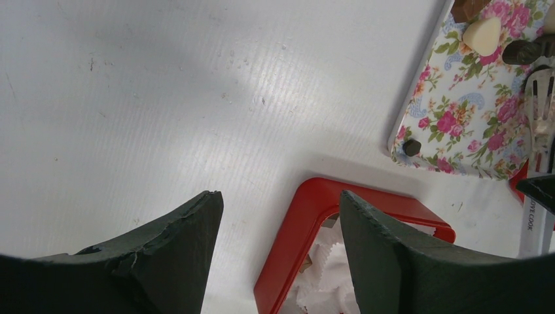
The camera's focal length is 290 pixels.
Out of reach or not: with a 16 centimetres straight-line reach from the fingertips, is the red box seen at [315, 203] out of reach?

no

In the frame, is the red box seen at [315, 203] to the right or to the left of the tray seen at [463, 114]?

left

vertically in the picture, does the tray seen at [463, 114] go down or up to reach the red box seen at [315, 203]?

down

